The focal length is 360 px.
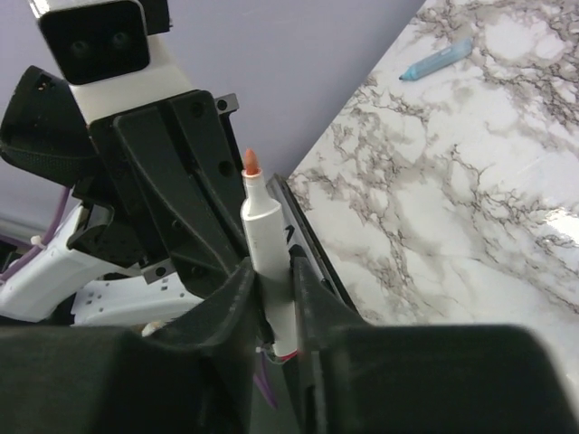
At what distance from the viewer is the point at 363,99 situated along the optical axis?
0.583 m

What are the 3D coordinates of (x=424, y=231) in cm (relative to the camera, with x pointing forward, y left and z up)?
(40.5, -15.2, -1.4)

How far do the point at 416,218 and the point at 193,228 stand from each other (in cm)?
32.3

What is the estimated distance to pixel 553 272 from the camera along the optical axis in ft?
0.971

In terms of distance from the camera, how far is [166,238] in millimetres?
186

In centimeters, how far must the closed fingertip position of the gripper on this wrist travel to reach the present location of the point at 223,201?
4.3

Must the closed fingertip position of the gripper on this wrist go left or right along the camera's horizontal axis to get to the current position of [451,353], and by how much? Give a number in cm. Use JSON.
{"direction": "right", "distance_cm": 2.1}

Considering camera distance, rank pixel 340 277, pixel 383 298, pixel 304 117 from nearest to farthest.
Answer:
pixel 383 298, pixel 340 277, pixel 304 117

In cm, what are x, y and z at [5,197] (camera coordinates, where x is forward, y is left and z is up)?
(57.2, 46.6, 3.5)

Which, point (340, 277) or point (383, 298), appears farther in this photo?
point (340, 277)

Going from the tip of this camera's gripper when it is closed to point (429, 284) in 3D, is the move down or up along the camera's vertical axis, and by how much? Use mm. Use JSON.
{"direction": "down", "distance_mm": 50}

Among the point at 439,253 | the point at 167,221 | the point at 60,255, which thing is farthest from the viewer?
the point at 439,253

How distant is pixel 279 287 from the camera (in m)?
0.131

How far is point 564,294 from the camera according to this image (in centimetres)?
28.4

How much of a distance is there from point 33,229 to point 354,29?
64.1 cm

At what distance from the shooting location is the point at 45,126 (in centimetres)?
21.3

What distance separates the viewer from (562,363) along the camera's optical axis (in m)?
0.271

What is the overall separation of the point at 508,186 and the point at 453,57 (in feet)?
0.674

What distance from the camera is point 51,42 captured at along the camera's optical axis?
14.2cm

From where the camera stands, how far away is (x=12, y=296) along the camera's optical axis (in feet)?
1.192

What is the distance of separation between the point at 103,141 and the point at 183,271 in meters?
0.078

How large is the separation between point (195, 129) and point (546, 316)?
30.7 cm

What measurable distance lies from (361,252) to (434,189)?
0.399ft

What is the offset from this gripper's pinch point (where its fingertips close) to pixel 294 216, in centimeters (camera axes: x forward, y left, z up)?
(45.9, -1.0, 2.4)

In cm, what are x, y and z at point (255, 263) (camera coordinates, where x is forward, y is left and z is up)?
(12.4, 1.3, -1.6)

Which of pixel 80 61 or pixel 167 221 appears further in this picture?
pixel 167 221

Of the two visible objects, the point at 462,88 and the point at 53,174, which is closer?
the point at 53,174
